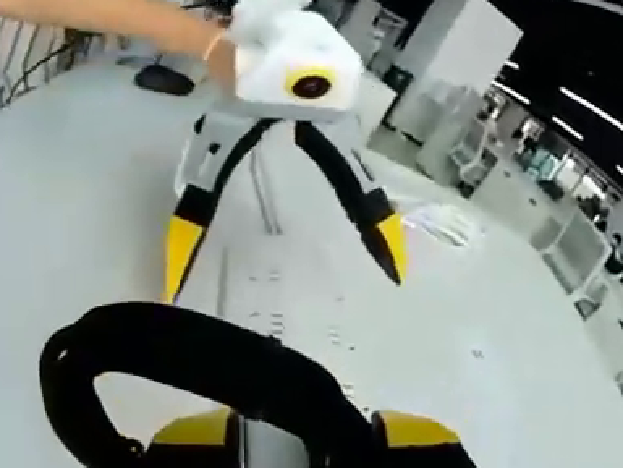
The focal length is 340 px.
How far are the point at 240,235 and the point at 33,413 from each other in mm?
221

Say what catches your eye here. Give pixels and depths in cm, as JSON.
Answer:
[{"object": "strip", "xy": [317, 324], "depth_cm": 23.4}, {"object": "charger", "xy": [342, 462], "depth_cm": 8.0}]

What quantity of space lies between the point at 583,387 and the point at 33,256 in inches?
28.69

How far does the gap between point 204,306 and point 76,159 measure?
0.212 meters

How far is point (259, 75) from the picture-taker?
0.592ft

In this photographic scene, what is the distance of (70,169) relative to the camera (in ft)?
0.865

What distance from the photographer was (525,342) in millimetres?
400

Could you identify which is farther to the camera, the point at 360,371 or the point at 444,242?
the point at 444,242

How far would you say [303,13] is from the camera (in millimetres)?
181

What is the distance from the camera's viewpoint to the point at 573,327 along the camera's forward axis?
0.565 metres

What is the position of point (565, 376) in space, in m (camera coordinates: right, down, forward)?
(0.400, 0.211, 0.390)

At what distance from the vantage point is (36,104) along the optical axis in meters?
0.315

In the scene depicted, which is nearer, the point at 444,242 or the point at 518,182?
the point at 444,242

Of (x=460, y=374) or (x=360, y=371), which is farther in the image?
(x=460, y=374)

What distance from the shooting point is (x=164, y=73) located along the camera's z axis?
0.473 m

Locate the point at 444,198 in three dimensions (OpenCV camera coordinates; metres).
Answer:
(0.284, -0.080, 0.695)

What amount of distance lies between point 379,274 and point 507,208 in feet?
9.434

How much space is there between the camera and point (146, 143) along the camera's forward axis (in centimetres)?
35.1
